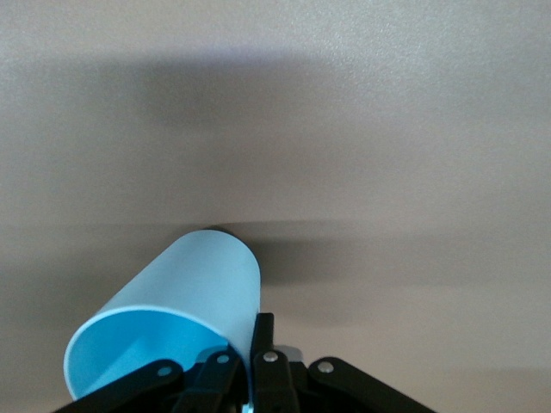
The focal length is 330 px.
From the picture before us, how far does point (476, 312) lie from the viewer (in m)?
0.21

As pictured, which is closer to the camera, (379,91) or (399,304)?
(379,91)

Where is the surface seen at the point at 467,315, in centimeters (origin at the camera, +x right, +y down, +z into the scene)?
(12.2, 6.9, 21.3)

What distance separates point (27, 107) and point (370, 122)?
174 mm

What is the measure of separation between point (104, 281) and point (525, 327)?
0.896ft

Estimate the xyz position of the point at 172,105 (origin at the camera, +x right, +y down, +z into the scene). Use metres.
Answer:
(-0.052, -0.051, 0.166)

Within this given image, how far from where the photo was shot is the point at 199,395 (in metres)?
0.09

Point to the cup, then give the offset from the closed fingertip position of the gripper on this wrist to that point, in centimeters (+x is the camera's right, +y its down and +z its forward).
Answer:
(189, 288), offset (-2.3, -2.8, -3.4)

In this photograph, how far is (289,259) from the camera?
20.0 centimetres

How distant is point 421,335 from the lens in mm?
220

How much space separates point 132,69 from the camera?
0.16m

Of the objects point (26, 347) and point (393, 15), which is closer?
point (393, 15)

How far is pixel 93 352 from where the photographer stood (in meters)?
0.14

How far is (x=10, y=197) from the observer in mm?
188

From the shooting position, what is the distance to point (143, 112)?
0.17 meters

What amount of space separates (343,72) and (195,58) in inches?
2.77

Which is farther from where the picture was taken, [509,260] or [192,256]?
[509,260]

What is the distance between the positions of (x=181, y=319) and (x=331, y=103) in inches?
5.74
